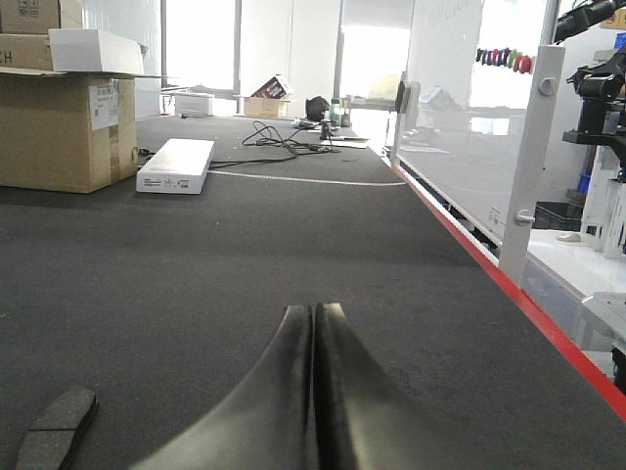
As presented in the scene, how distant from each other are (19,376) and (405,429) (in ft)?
1.521

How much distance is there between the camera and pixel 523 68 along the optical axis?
78.6 cm

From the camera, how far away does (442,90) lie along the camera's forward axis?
131.1 centimetres

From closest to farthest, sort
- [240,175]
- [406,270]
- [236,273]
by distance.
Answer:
[236,273], [406,270], [240,175]

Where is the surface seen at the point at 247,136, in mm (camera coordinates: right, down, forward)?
(-300, -389, 2279)

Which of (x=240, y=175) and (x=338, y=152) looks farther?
(x=338, y=152)

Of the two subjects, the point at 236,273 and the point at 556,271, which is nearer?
the point at 236,273

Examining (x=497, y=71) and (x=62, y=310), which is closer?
(x=62, y=310)

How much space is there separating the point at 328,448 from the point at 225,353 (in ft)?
1.350

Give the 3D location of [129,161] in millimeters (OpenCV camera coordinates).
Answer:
(-455, -145, 1215)

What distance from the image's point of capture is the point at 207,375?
0.449m

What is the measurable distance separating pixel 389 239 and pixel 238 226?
0.283 meters

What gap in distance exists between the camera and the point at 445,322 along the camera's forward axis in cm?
58.6

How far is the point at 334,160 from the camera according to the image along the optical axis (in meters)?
1.773

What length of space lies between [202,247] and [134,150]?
0.578 meters

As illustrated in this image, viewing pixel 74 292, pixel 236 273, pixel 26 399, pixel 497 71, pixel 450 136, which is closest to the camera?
pixel 26 399

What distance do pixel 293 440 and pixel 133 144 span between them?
4.142 ft

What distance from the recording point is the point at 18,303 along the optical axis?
55.6 cm

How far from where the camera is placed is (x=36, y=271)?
642mm

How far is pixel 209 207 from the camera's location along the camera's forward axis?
3.331 feet

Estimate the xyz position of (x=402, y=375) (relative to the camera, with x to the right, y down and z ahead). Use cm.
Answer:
(8.8, 15.2, 47.0)

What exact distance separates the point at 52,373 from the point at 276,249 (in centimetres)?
40.9

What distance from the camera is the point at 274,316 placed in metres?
0.568
